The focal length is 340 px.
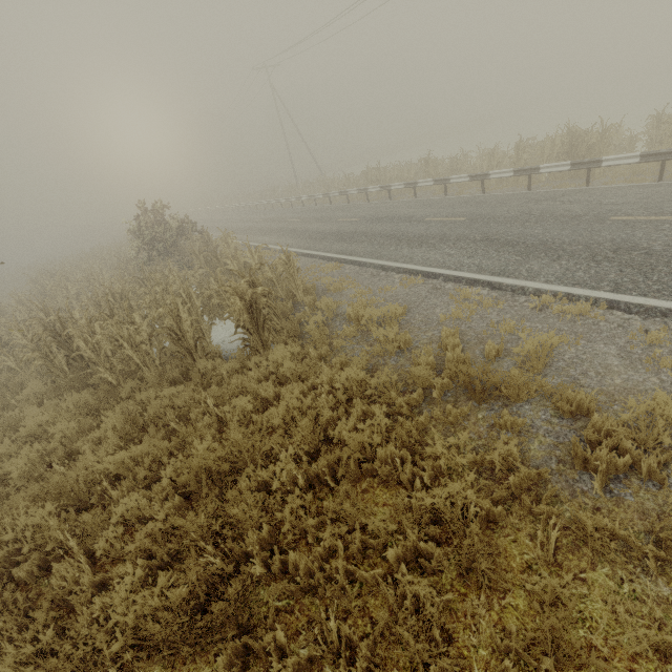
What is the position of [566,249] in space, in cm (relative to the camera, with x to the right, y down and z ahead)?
(509, -191, 741)

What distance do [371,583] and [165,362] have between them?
686 centimetres

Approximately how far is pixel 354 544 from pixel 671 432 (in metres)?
3.33

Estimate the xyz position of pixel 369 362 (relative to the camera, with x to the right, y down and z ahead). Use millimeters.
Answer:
(608, 492, 6180)

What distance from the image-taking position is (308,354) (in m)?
7.08

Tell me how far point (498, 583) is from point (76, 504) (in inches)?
222

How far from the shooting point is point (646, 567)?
110 inches

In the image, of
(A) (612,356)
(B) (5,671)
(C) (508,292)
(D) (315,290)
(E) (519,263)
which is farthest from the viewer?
(D) (315,290)

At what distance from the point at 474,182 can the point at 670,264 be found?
13772 millimetres

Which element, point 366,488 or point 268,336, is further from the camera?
point 268,336

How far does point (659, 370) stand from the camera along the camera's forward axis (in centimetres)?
427

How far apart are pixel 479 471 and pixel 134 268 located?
727 inches

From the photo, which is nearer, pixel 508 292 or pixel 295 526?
pixel 295 526

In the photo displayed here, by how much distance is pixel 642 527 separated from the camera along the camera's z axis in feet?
9.73

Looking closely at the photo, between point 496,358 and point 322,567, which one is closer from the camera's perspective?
point 322,567

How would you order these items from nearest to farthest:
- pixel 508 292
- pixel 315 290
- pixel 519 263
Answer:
pixel 508 292, pixel 519 263, pixel 315 290

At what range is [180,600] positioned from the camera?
309cm

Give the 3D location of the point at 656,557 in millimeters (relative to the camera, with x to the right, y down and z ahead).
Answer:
(2653, 1828, 2779)

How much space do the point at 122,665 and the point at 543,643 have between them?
3772 millimetres

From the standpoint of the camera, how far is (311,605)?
127 inches

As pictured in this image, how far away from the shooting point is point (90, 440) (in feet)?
20.1

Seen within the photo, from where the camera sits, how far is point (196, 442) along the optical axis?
4.82 meters
